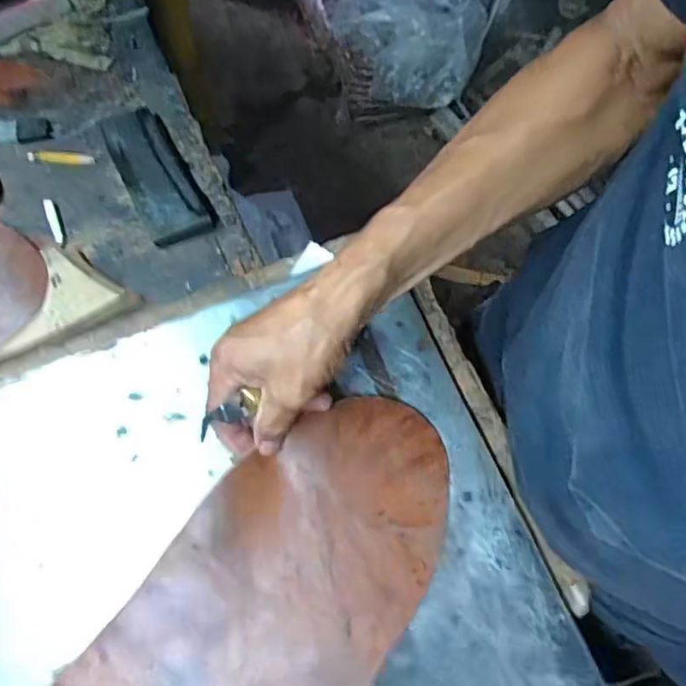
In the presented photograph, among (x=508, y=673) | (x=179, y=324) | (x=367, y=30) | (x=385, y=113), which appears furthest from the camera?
(x=385, y=113)

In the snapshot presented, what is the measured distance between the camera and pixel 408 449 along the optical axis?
42.2cm

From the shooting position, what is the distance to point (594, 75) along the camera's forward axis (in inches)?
13.24

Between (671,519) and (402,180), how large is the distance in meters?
1.622

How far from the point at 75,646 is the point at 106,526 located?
0.072 metres

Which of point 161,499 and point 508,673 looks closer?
point 508,673

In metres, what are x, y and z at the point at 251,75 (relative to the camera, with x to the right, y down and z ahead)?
(-0.276, -0.808, 1.866)

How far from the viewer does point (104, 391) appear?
446 millimetres

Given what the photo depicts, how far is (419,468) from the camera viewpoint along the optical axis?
0.419 metres

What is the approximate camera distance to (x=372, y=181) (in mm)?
1806

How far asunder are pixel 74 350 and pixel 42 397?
0.041 meters

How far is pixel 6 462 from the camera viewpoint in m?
0.431

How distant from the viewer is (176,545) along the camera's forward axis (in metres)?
0.398

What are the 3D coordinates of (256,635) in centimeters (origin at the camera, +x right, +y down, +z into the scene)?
(-5.4, 18.4, 38.7)

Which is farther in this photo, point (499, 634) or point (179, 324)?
point (179, 324)

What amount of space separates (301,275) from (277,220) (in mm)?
926

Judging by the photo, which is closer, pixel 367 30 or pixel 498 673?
pixel 498 673

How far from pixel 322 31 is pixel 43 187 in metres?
1.462

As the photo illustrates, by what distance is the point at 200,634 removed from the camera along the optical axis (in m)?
0.386

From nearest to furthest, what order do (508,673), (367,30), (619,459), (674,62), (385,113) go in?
1. (619,459)
2. (674,62)
3. (508,673)
4. (367,30)
5. (385,113)

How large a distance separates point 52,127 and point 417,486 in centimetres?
46.8

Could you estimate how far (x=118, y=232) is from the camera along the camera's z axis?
53.1 cm

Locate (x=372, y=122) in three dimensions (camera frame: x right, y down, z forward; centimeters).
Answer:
(8.0, -60.0, 167.2)
